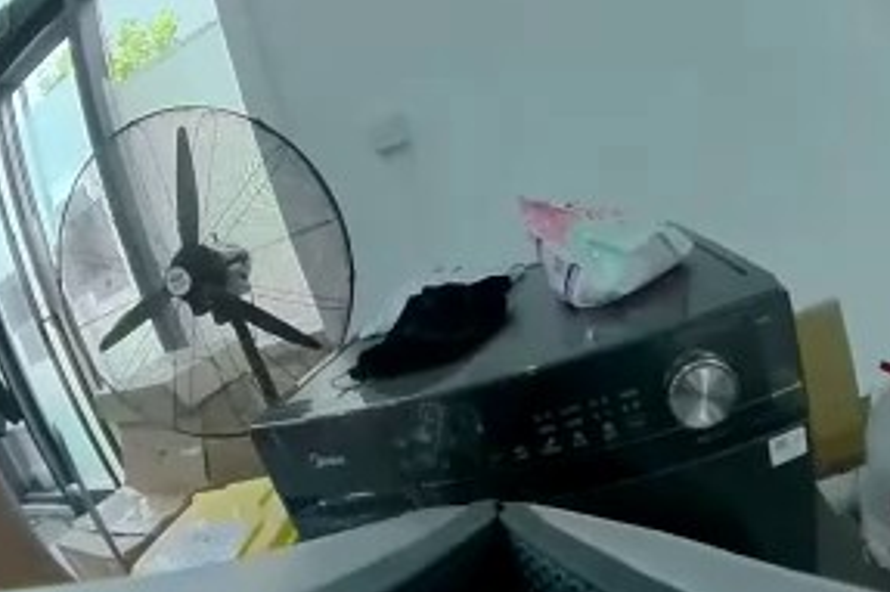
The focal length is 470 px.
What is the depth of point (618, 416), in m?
0.396
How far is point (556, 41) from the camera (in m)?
1.006
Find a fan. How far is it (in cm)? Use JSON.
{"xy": [206, 261], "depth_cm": 92.5}
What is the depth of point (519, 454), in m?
0.420
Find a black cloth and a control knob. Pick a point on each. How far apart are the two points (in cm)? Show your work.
Black cloth: pixel (441, 323), depth ≈ 58.6 cm
Control knob: pixel (702, 392), depth ≈ 37.9 cm
Difference across the image ≈ 25.1 cm
Depth difference = 58.6 − 37.9 = 20.7 cm
Total distance = √(difference across the image² + depth difference²) = √(25.1² + 20.7²) = 32.5 cm
